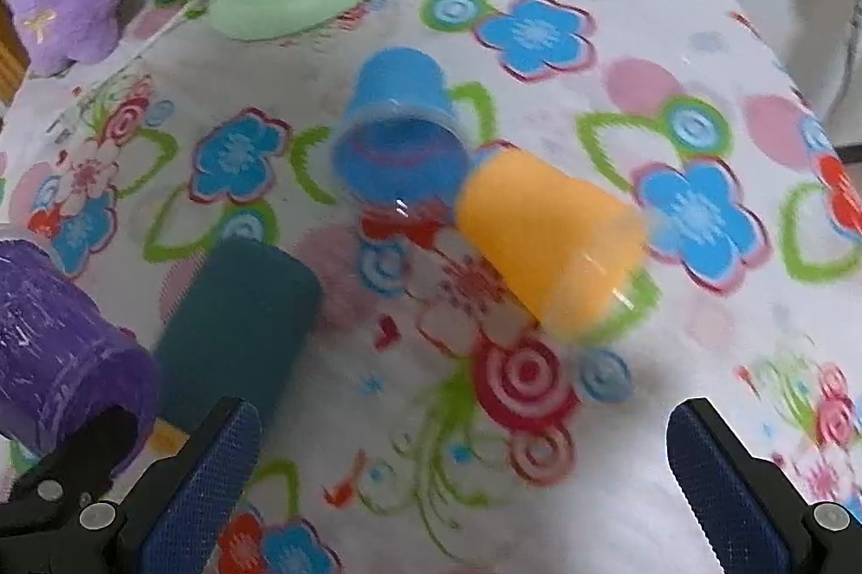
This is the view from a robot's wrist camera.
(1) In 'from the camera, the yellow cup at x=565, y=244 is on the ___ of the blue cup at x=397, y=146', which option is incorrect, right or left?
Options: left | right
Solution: left
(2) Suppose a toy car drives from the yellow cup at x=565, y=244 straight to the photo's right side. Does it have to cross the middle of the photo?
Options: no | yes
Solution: no
